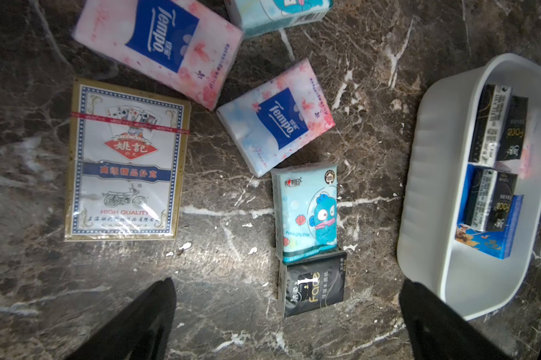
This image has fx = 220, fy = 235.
### Suppose a bug flipped the camera feed horizontally. Would the large pink Tempo pack seen at (142, 23) then show up to the left or right of the blue pack seen at (303, 185)?
right

### Sliding the large pink Tempo pack seen at (142, 23) straight sideways out of the frame, which way is the shorter trip, left or right?
left

### Sweeping a ruler's edge top-to-bottom across the picture, which object does it meet first, the large pink Tempo pack seen at (142, 23) or the blue pack seen at (303, 185)?
the large pink Tempo pack

